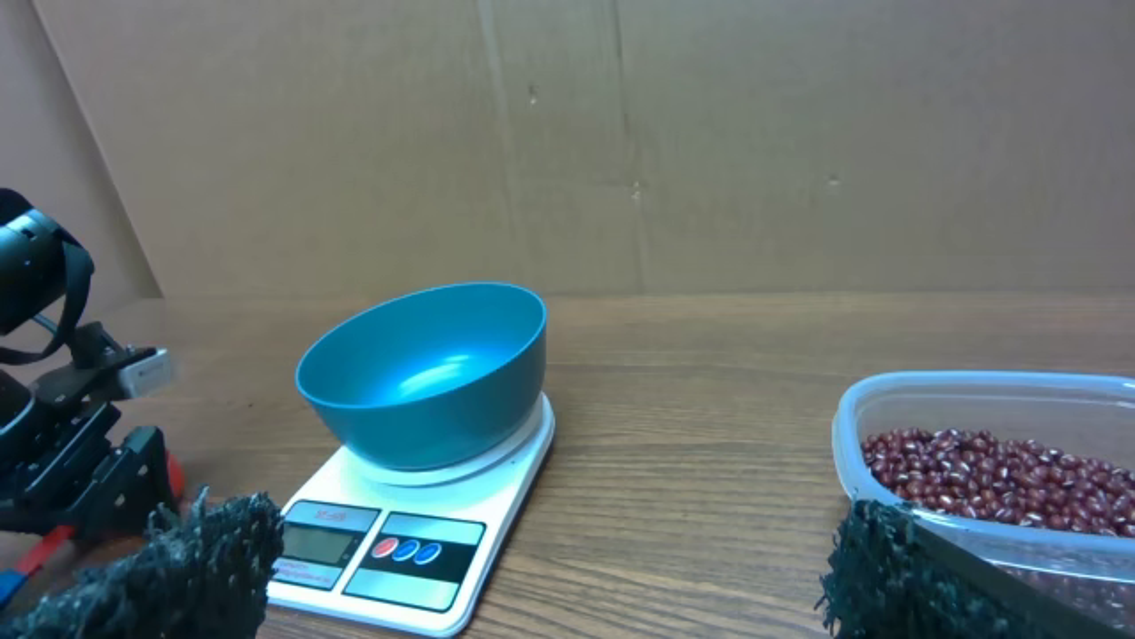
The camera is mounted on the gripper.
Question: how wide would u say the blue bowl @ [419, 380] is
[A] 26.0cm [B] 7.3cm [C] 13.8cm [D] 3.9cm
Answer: [C]

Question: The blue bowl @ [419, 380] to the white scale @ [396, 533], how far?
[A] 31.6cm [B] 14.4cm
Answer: [B]

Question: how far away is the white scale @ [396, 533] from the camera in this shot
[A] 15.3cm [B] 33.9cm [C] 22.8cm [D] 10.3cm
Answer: [B]

